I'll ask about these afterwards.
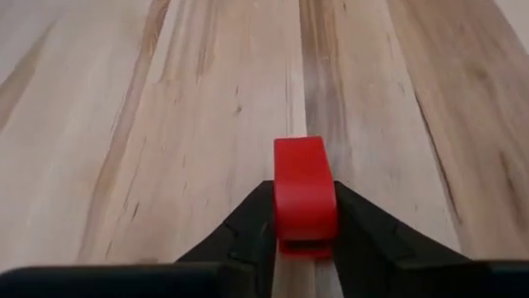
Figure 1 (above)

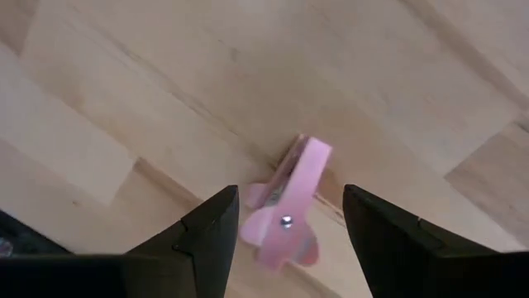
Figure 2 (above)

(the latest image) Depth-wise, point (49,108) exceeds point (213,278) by 6 cm.
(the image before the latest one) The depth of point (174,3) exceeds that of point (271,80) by 7 cm.
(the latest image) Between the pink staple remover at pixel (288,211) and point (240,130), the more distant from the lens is point (240,130).
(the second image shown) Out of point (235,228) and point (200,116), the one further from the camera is point (200,116).
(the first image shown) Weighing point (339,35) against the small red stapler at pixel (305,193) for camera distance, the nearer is the small red stapler at pixel (305,193).
